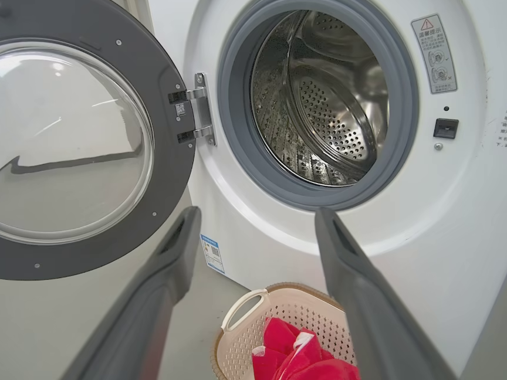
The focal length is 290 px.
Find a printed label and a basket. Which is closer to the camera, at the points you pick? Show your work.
Printed label: pixel (428, 26), depth ≈ 30.6 cm
Basket: pixel (292, 302), depth ≈ 60.0 cm
Compare the depths: 30.6 < 60.0
Closer to the camera: printed label
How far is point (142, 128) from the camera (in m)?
0.503
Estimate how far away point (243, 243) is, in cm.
67.5
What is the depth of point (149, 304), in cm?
7.3
